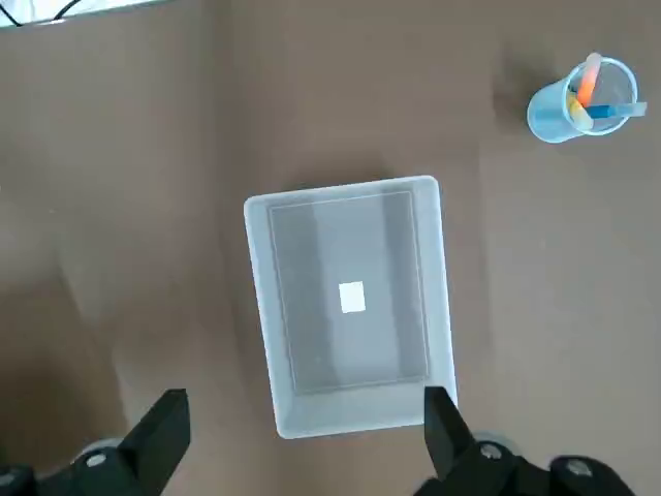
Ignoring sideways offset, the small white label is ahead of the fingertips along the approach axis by 44.2 cm.
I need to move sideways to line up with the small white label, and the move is 3.8 cm to the right.
